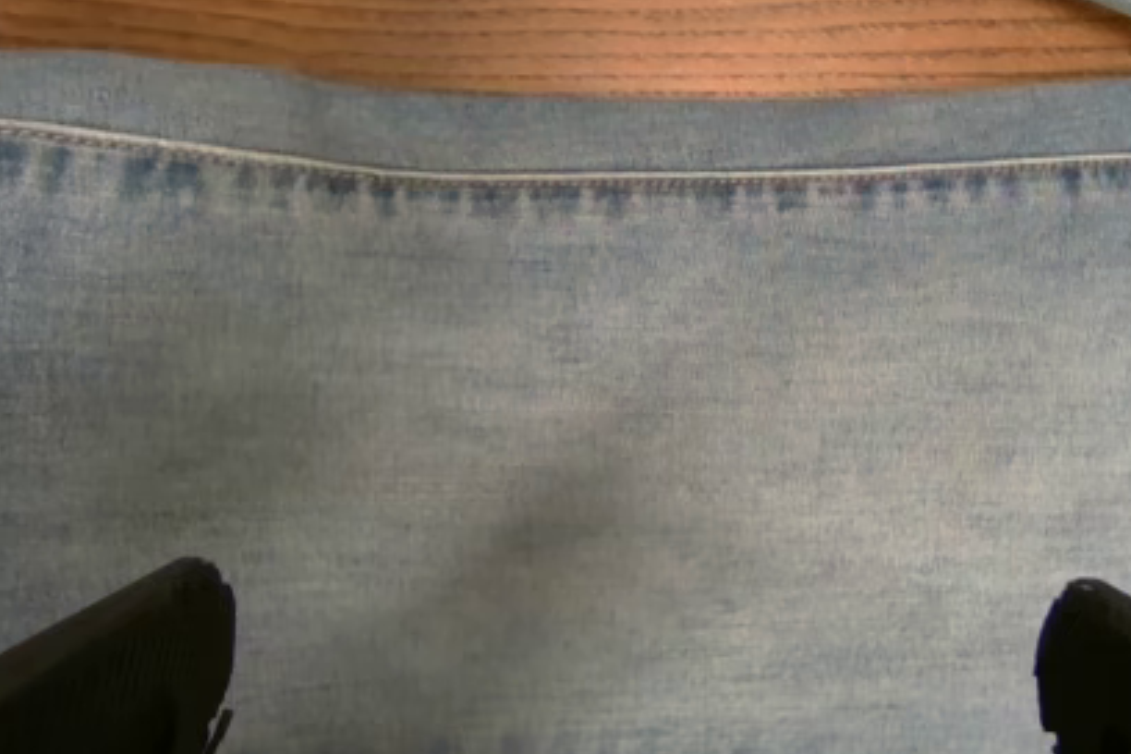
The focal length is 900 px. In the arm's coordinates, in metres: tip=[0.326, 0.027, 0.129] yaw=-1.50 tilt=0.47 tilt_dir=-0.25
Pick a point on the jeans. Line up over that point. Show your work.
Jeans: at (650, 411)
Spot straight below the gripper: (556, 416)
Error right in the image: about 0.024 m
Error up in the image: about 0.000 m
Image right, in the arm's axes = (cos(yaw), sin(yaw)) = (cos(-1.50), sin(-1.50)) = (0.071, -0.997)
Image up, in the arm's axes = (-sin(yaw), cos(yaw)) = (0.997, 0.071)
Move = error right * image right + error up * image up = 0.024 * (0.071, -0.997) + 0.000 * (0.997, 0.071) = (0.002, -0.024) m
Target = tip + move = (0.326, 0.027) + (0.002, -0.024) = (0.328, 0.003) m
Length of the move = sqrt(0.002^2 + (-0.024)^2) = 0.024 m
Lined up already (within 0.02 m)? 0.024 >= 0.02, so no
